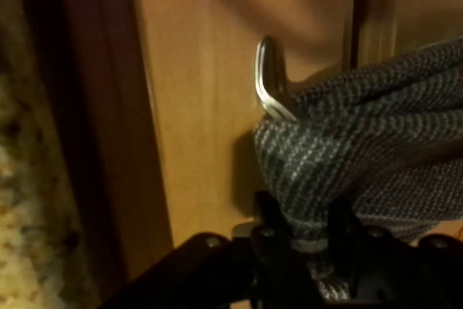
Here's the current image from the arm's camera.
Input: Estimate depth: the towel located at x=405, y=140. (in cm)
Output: About 15.5 centimeters from the camera.
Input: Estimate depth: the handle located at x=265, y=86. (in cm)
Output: About 15.5 centimeters from the camera.
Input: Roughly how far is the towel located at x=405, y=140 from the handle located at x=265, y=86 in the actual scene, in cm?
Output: Roughly 6.2 centimeters.
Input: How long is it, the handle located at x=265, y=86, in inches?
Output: Probably 1.2 inches.
